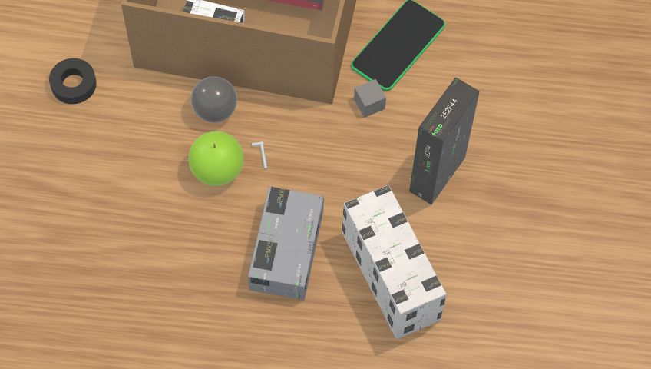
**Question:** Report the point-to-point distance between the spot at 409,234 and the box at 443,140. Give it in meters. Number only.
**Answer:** 0.14

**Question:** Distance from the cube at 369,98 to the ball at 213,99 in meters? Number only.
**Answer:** 0.23

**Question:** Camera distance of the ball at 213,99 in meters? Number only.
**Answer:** 2.10

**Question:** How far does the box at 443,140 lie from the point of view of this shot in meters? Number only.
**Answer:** 1.93

